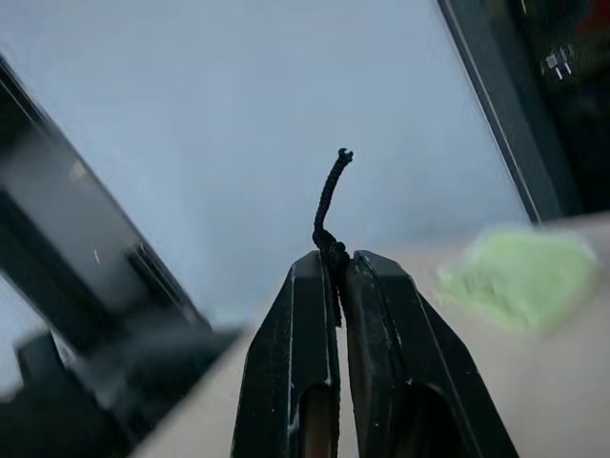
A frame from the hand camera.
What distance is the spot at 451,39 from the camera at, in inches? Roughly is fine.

23 in

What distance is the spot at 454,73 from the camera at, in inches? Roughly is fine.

24 in

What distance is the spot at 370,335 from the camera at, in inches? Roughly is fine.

3 in

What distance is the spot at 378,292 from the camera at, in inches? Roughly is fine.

3 in

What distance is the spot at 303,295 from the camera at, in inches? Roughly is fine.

3 in

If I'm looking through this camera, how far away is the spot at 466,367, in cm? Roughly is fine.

6 cm

